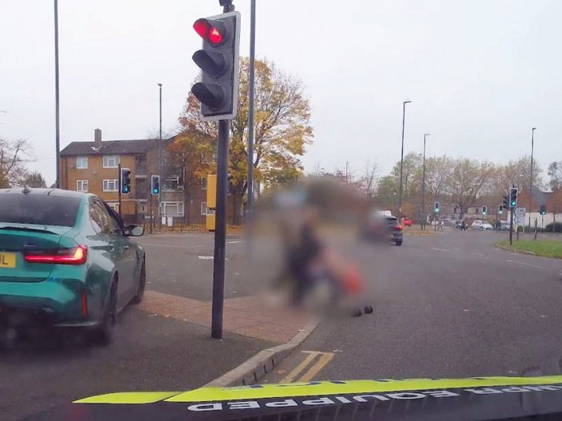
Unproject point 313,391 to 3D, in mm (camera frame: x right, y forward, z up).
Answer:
(184, 3294, -1031)

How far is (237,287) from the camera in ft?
25.3

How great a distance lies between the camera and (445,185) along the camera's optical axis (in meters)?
54.3

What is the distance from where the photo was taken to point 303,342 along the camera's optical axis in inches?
259

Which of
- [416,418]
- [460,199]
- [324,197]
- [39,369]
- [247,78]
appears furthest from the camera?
[460,199]

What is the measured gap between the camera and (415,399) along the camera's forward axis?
3030 mm

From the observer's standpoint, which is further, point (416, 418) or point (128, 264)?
point (128, 264)

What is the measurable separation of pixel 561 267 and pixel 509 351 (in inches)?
535

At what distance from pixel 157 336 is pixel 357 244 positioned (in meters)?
2.40

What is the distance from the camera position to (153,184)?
30.5m

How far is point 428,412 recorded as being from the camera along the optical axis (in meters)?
2.83

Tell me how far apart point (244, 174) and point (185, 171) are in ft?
92.2

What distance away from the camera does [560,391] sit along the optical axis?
3.29m

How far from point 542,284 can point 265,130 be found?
7.93 meters

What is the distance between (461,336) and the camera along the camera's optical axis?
7157mm

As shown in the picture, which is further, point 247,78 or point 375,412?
point 247,78

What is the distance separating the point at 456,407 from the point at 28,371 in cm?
347

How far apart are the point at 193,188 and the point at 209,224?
3092 centimetres

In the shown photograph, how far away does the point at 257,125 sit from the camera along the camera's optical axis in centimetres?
1577

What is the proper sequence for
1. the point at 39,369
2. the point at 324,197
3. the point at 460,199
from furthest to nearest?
the point at 460,199, the point at 324,197, the point at 39,369

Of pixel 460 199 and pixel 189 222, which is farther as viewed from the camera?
pixel 460 199

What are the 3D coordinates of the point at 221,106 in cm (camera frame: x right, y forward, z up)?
(-64, 608, 111)

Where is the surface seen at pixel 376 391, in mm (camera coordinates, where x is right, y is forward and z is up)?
(535, 3274, -1017)
